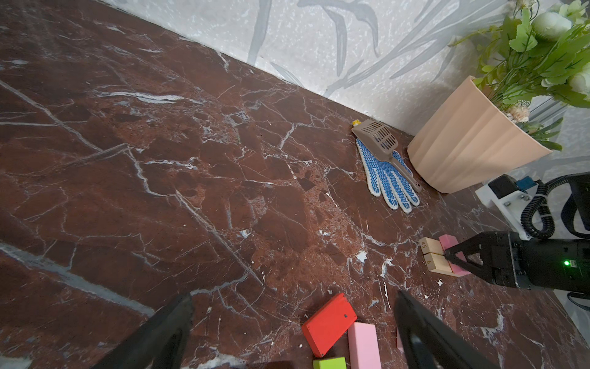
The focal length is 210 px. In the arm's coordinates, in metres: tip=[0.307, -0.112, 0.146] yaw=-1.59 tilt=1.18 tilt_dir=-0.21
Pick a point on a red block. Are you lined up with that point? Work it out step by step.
Red block: pixel (329, 322)
Where the gripper would land if it went straight down: (229, 332)
Gap right in the picture: about 0.100 m
Gap up in the picture: about 0.010 m
Picture right, in the arm's axes = (cos(yaw), sin(yaw)) = (cos(-1.59), sin(-1.59)) = (-0.019, -1.000)
Picture up, in the arm's axes = (-sin(yaw), cos(yaw)) = (1.000, -0.019)
Move = gap right * picture right + gap up * picture up = 0.100 * (-0.019, -1.000) + 0.010 * (1.000, -0.019) = (0.008, -0.100) m
New position = tip + move = (0.307, -0.112) + (0.008, -0.100) = (0.315, -0.212) m
Distance to move = sqrt(0.008^2 + (-0.100)^2) = 0.100 m
Lined up (within 0.02 m)? 0.100 >= 0.02, so no
